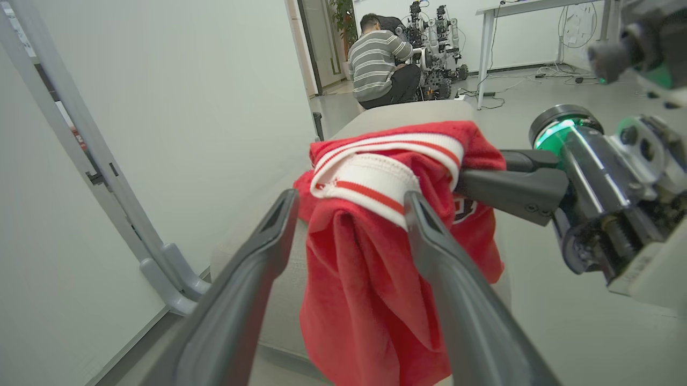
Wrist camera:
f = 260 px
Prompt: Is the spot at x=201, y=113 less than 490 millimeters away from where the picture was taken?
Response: No.

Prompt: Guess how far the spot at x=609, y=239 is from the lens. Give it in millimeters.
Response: 102

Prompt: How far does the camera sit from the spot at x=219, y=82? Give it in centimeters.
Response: 90.8

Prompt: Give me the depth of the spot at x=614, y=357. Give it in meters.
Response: 0.492

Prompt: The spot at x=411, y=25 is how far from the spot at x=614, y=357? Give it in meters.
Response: 2.828

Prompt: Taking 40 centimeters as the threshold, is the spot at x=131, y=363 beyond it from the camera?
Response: Yes.

